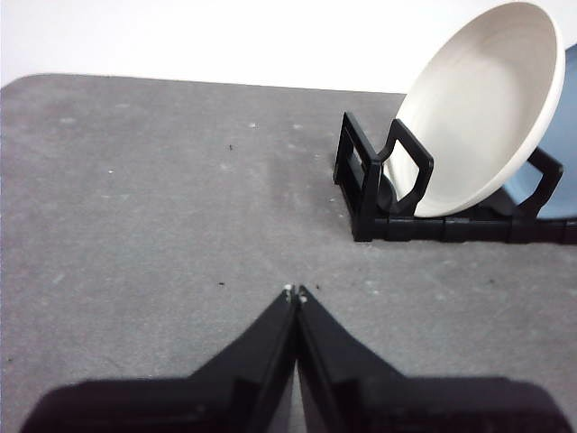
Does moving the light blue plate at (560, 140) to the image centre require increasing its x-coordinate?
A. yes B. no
B.
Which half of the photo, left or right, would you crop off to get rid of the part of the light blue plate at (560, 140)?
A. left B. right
B.
